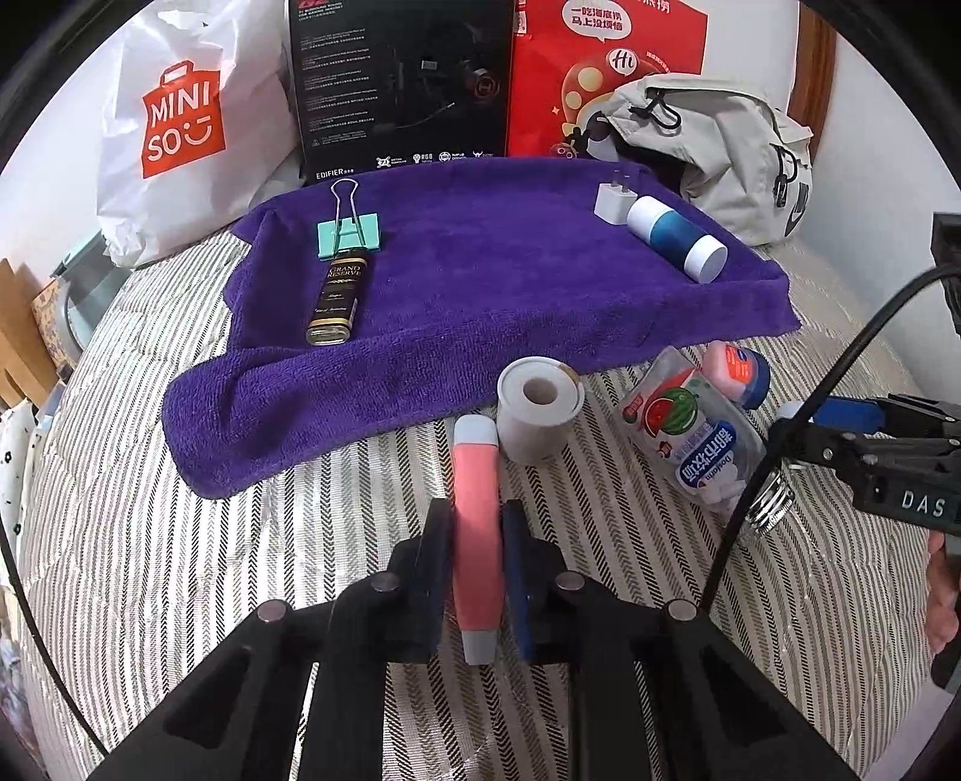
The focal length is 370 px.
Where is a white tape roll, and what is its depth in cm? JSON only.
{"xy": [539, 408], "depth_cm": 11.9}
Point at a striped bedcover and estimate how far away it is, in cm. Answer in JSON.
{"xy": [181, 540], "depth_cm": 11.2}
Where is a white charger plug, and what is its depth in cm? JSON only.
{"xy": [614, 201], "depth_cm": 24.1}
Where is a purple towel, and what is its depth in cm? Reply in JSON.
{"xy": [480, 270], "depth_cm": 20.3}
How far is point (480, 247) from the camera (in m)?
0.219
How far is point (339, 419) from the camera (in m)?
0.133
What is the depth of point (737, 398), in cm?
15.1
